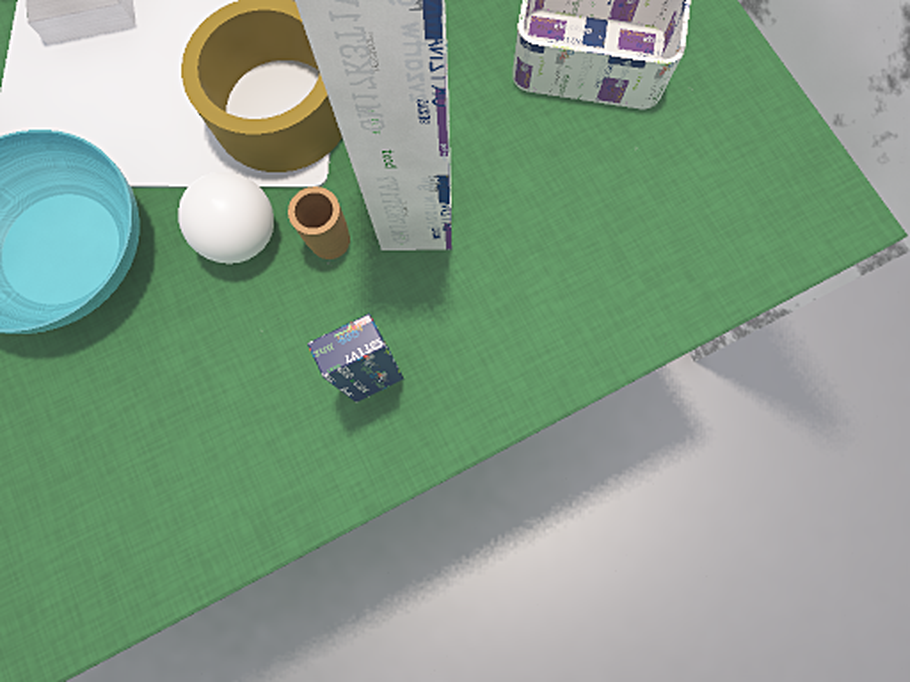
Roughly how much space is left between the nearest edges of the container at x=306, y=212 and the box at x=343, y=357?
about 7 centimetres
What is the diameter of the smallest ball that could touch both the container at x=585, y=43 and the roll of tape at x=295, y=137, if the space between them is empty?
about 11 centimetres
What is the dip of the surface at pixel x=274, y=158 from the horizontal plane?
about 90 deg
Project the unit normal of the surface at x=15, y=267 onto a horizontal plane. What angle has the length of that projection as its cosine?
about 90 deg
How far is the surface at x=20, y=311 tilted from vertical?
about 52 deg
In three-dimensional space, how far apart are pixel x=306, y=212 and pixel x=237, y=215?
about 4 centimetres
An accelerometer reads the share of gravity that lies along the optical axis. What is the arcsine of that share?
about 77 deg
